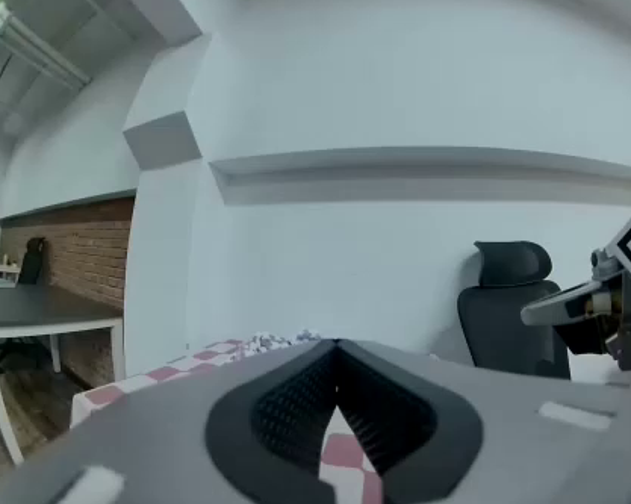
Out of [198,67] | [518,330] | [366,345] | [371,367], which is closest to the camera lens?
[371,367]

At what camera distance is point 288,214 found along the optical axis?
930 millimetres

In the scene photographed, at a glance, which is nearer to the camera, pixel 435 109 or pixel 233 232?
pixel 435 109

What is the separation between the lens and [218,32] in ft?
2.505

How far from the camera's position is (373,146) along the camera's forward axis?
71.0 cm

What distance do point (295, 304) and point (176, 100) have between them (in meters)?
0.949

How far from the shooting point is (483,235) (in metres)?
0.743

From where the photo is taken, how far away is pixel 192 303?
817 millimetres

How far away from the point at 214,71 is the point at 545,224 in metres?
1.587

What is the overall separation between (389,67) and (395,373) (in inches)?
40.98

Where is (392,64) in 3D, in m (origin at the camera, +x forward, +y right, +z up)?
(0.707, 0.305, 0.757)

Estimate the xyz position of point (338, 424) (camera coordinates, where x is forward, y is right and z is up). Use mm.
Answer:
(386, 38, -331)

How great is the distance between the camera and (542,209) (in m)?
0.682

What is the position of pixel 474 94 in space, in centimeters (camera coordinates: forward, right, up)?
(62.8, 60.7, 59.5)

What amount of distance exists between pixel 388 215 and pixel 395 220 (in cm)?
3.4

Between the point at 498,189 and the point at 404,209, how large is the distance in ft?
1.367

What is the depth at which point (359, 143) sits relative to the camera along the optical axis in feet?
2.366

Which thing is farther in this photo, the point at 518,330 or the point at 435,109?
the point at 435,109

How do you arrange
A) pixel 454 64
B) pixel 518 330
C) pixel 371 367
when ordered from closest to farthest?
pixel 371 367 < pixel 518 330 < pixel 454 64

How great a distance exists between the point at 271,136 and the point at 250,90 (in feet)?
1.002

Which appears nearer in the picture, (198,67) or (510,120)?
(510,120)

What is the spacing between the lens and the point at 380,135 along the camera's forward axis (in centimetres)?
70.6

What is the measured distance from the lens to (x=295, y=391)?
0.077 m
